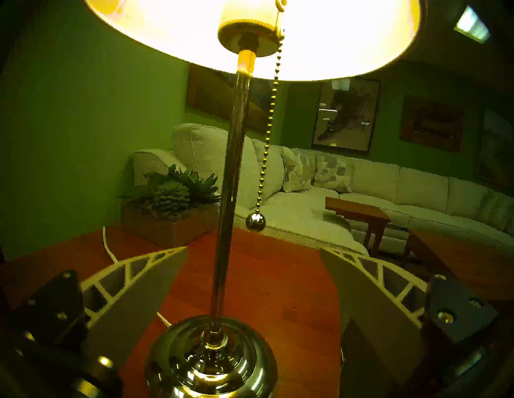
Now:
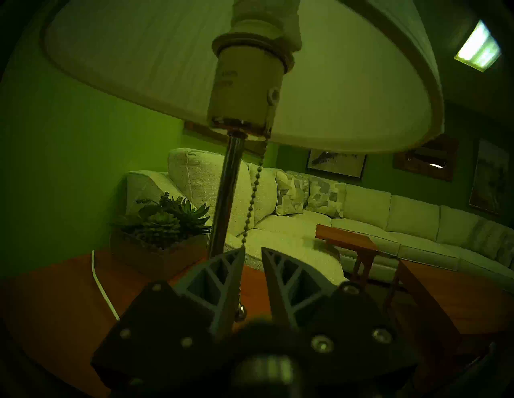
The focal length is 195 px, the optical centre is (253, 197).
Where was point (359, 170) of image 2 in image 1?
[366, 143]
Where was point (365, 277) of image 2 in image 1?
[376, 249]
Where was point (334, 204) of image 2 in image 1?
[342, 179]
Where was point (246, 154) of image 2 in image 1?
[250, 131]
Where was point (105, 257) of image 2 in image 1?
[117, 232]
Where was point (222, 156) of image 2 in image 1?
[226, 131]
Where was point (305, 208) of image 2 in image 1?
[313, 184]
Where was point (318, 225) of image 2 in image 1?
[327, 198]
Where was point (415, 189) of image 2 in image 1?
[423, 161]
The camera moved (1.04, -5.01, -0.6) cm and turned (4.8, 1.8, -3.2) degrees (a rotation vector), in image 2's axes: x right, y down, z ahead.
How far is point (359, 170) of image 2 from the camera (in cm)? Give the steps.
Same point in image 1: (366, 143)
Lens distortion: too large to triangulate
Estimated depth ~ 258.6 cm
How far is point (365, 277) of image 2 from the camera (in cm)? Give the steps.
Same point in image 1: (376, 249)
Lens distortion: too large to triangulate
Estimated depth ~ 102.4 cm
